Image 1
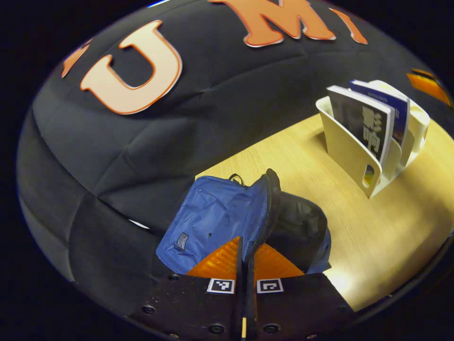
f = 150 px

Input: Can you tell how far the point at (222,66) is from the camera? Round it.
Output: 0.33m
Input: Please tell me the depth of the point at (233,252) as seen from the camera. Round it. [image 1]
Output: 0.10m
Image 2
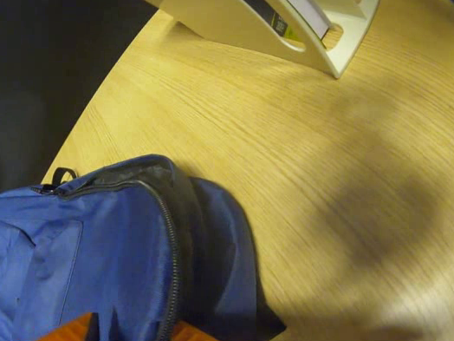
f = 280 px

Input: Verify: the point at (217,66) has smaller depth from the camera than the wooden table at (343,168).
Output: nope
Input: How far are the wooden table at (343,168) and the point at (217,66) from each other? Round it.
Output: 0.22m
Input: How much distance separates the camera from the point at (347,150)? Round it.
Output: 0.22m
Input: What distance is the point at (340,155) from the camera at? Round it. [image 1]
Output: 0.33m
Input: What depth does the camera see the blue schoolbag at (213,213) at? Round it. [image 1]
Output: 0.36m
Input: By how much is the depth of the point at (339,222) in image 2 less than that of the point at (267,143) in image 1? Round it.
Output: 0.40m
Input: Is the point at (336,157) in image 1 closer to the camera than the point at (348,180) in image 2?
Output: nope
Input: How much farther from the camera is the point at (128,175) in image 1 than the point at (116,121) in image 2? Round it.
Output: 0.10m
